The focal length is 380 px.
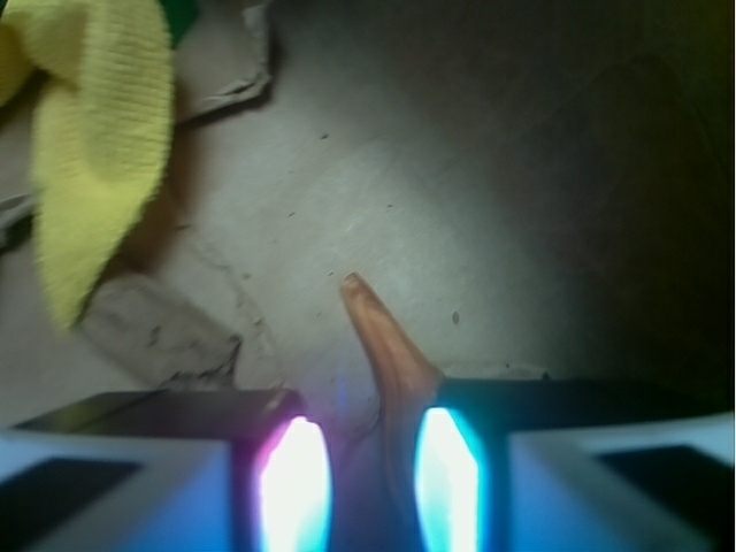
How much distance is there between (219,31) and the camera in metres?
0.110

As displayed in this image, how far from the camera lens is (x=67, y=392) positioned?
0.336ft

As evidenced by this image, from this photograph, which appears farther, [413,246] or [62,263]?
[413,246]

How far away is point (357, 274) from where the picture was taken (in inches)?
4.16

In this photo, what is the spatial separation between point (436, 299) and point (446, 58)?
0.215ft

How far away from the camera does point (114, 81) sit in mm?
72

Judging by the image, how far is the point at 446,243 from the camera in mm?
106

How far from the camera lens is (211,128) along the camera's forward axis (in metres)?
0.109

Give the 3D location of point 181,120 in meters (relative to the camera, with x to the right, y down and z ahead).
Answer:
(-0.049, -0.047, 0.108)

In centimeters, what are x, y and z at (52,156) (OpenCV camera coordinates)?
(-7.2, -3.0, 8.6)

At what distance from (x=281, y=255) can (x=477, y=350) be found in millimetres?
60

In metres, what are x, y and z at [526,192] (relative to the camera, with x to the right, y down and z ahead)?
(0.048, -0.024, 0.101)

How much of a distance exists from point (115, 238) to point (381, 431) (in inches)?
3.19

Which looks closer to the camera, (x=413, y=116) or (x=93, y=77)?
(x=93, y=77)

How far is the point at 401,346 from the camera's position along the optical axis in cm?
10.2

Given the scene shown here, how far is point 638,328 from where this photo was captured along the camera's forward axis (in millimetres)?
97

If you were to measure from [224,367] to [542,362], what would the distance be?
8.6cm

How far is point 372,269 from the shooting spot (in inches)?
4.17

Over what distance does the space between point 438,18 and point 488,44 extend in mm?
15

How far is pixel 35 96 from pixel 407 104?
0.115 m

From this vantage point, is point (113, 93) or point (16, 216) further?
point (16, 216)
